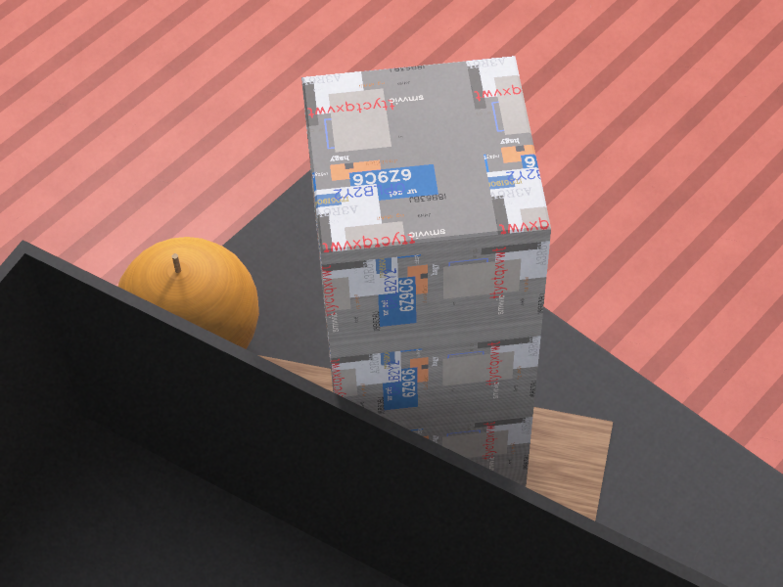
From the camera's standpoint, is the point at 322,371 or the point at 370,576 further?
the point at 322,371

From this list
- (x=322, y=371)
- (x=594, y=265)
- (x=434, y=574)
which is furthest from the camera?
(x=594, y=265)

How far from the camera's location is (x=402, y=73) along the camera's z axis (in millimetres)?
527

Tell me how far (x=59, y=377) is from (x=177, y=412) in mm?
57

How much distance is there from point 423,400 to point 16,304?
15.5 centimetres

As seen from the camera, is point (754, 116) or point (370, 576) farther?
point (754, 116)

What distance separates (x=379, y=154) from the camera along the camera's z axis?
50.9 centimetres

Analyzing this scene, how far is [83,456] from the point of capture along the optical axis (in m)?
0.676

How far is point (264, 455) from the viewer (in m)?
0.616

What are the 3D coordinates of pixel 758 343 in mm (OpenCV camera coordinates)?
(357, 49, 1601)

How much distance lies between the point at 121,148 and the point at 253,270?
41.75 inches

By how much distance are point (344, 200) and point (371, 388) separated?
0.276 feet

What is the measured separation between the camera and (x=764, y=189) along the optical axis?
5.600 ft

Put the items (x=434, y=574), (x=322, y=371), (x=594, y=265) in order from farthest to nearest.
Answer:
(x=594, y=265) > (x=322, y=371) > (x=434, y=574)

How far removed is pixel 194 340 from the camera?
0.571 m

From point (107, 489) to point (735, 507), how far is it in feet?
0.832

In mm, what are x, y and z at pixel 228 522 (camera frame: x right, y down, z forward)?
(-65, 92, 658)

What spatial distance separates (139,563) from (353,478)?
112mm

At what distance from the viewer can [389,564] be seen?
0.634 meters

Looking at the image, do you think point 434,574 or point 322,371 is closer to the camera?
point 434,574

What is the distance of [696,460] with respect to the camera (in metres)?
0.673

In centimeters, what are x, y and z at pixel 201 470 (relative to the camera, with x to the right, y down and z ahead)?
(-7.7, 7.1, 66.3)

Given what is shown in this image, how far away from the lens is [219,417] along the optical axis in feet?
2.005
